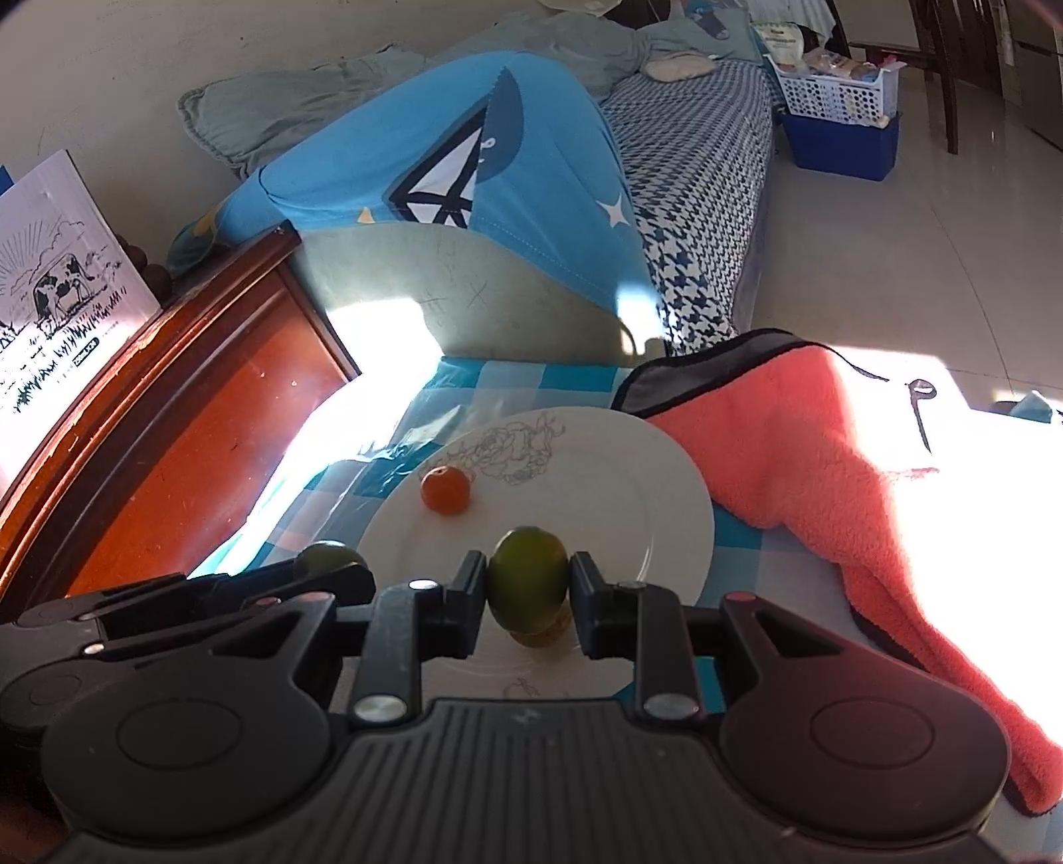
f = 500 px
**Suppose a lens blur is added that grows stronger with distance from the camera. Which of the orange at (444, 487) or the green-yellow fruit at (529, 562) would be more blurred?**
The orange

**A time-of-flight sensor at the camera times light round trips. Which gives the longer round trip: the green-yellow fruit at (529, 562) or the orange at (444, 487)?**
The orange

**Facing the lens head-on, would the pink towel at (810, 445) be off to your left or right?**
Left

